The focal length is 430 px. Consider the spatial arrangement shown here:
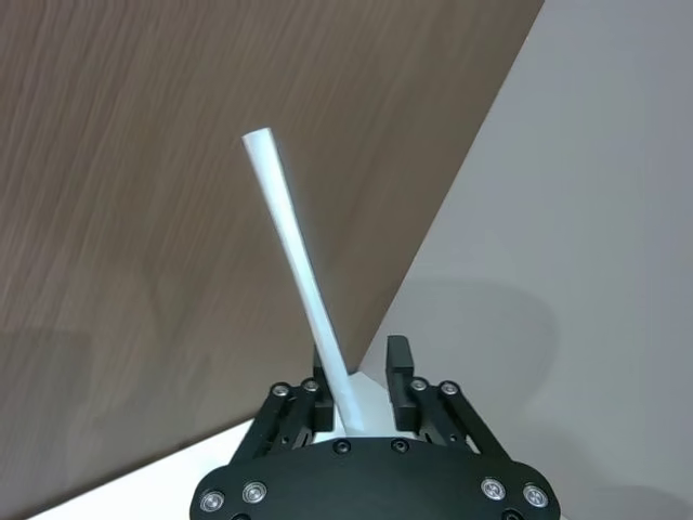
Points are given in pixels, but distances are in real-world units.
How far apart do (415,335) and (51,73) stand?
1.822ft

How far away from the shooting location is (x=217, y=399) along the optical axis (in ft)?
1.301

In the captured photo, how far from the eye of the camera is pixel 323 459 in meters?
0.103

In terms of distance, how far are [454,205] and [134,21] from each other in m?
0.486

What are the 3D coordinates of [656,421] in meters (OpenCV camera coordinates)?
(0.363, 0.184, 0.495)

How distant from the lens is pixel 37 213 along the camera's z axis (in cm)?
18.1

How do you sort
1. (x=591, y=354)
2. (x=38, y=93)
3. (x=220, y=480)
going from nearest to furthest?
1. (x=220, y=480)
2. (x=38, y=93)
3. (x=591, y=354)

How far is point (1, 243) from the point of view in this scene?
17.5 centimetres

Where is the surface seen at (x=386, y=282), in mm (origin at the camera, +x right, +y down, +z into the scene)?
(53, 23, 585)

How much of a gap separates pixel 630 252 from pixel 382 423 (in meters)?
0.385

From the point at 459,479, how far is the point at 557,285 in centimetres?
50.4

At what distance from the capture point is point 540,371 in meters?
0.558

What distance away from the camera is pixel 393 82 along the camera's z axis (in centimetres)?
35.1

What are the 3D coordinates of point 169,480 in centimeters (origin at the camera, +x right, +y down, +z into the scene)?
(-15.2, 18.5, 36.3)

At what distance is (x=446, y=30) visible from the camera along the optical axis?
37.6 centimetres

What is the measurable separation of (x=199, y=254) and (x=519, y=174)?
43.5 centimetres

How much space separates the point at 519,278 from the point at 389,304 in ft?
0.622

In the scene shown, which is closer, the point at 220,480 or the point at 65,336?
the point at 220,480

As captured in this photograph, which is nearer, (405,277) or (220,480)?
(220,480)

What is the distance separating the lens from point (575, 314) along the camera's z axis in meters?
0.531

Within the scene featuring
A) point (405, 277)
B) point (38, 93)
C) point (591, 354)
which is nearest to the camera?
point (38, 93)

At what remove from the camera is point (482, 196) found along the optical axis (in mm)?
577

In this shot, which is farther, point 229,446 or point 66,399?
point 229,446
